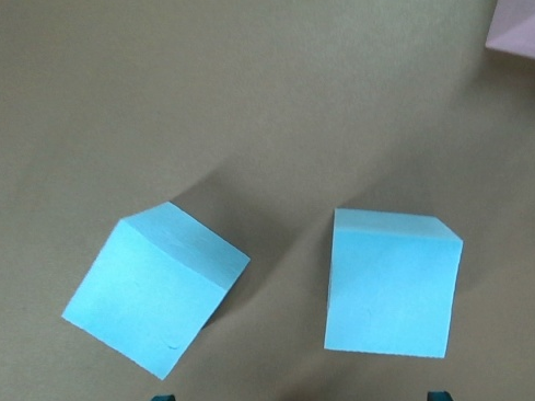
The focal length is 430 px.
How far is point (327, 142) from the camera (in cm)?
23.8
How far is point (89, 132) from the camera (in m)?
0.239
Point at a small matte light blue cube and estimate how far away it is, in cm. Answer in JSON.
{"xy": [161, 274], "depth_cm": 19.8}
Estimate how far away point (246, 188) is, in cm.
24.6
